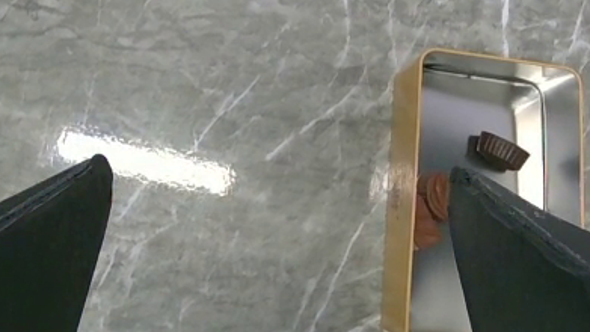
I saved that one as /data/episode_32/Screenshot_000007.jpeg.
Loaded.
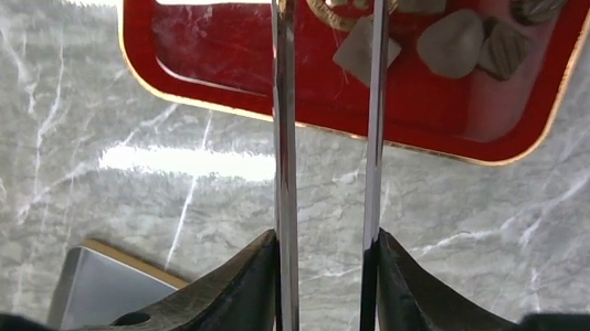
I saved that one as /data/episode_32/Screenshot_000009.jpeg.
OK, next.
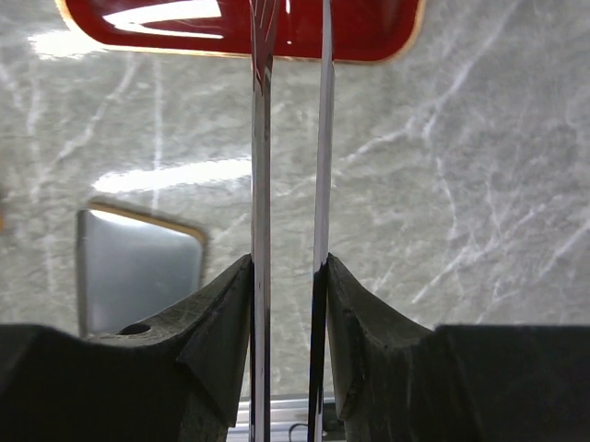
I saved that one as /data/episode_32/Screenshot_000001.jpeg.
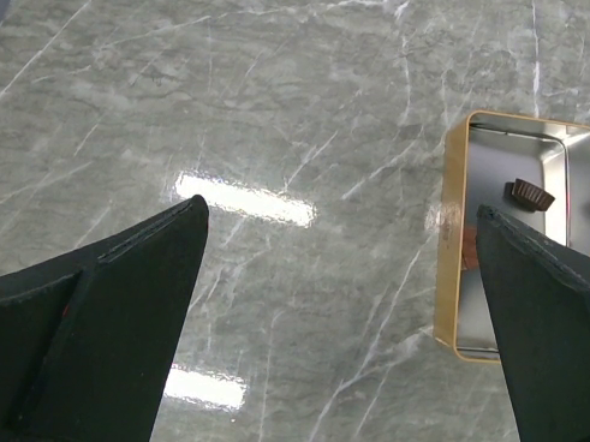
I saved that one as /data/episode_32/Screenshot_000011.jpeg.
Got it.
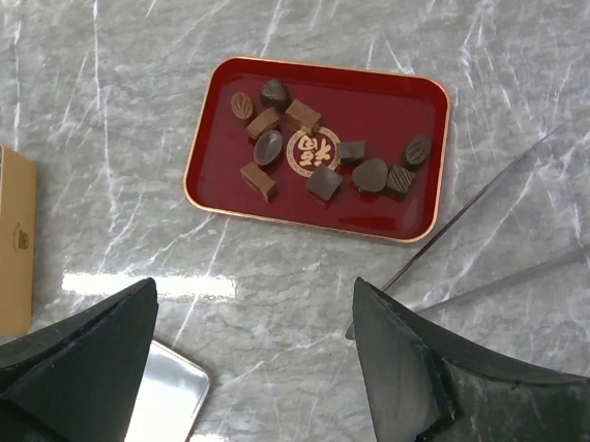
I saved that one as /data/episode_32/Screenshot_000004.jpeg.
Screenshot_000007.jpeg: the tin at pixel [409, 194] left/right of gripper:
right
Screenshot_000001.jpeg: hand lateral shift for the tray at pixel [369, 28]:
5.1cm to the right
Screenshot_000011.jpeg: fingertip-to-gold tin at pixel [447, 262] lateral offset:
7.7cm to the right
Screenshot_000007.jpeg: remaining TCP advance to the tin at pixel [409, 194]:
11.6cm
